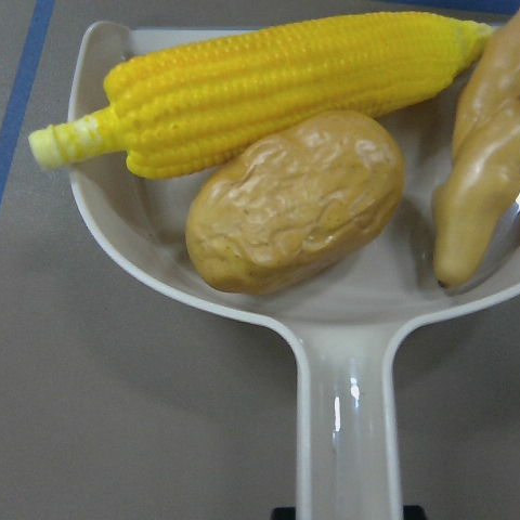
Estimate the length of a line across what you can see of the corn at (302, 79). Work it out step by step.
Real size ≈ 20.2 cm
Edges: (32, 147), (490, 33)
Size in pixels = √((490 - 32)² + (147 - 33)²) = 472 px
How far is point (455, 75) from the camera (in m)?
0.23
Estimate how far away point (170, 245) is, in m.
0.23
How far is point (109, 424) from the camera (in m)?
0.22
